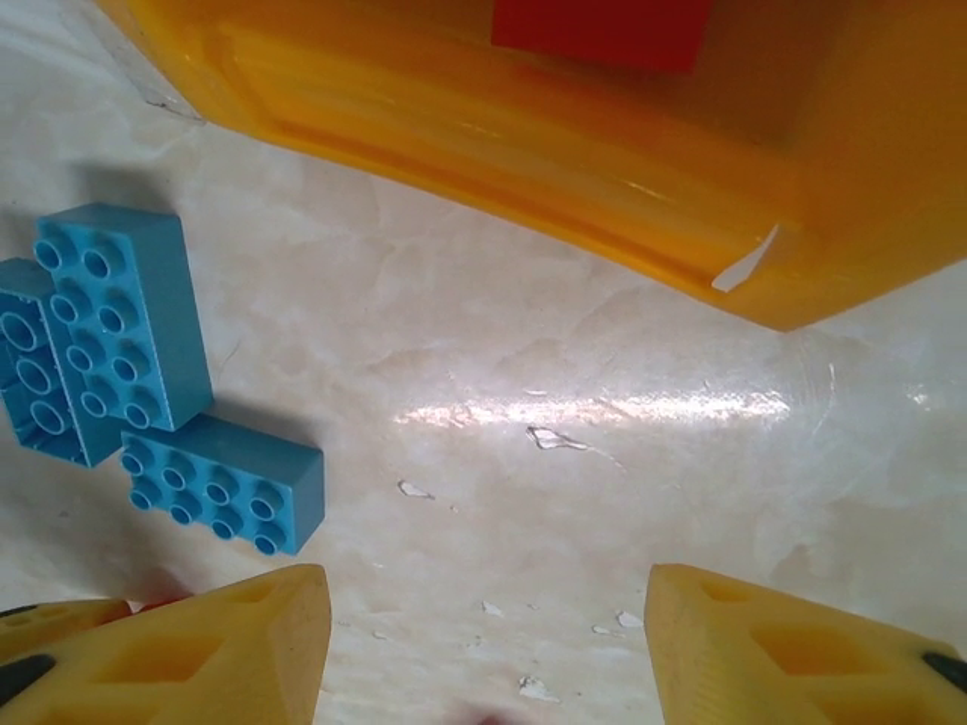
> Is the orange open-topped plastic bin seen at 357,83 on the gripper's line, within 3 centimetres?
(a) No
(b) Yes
a
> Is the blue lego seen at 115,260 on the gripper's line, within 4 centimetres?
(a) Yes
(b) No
b
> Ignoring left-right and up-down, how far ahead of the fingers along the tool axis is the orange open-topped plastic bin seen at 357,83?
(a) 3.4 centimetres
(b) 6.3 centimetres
a
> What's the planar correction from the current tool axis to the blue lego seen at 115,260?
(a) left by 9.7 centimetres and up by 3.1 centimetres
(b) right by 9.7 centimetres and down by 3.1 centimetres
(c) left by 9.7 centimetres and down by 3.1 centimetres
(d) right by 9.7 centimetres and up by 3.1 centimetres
a
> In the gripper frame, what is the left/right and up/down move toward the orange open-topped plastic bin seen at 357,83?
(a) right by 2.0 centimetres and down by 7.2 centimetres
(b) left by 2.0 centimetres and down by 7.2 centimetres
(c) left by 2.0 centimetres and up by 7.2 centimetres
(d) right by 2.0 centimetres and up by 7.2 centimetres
c
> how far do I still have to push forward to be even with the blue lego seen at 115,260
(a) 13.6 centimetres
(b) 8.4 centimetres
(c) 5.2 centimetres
b
